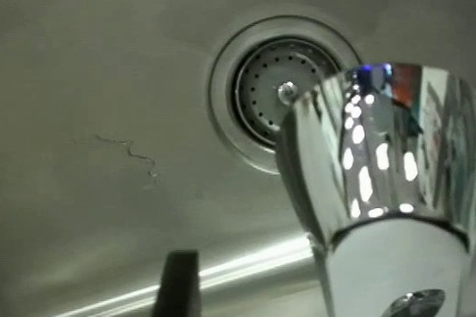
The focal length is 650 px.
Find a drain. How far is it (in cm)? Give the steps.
Pixel: (287, 52)
Edge pixels: (225, 141), (316, 21)
Size in the image = sqrt((316 - 225)^2 + (141 - 21)^2) = 151 px
Real size: about 11.0 cm
Distance = focal length * real size / size in the image = 650 * 11.0 / 151 = 47.4 cm
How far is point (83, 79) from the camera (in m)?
0.483
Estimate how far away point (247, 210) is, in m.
0.516
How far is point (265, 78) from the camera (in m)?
0.475
